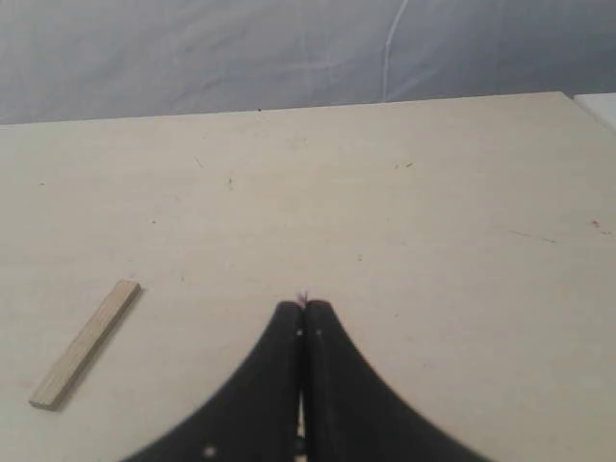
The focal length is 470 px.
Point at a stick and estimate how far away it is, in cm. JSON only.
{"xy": [86, 343], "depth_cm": 34.3}
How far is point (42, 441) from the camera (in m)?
0.287
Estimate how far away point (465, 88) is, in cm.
80.9
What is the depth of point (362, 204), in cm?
47.5
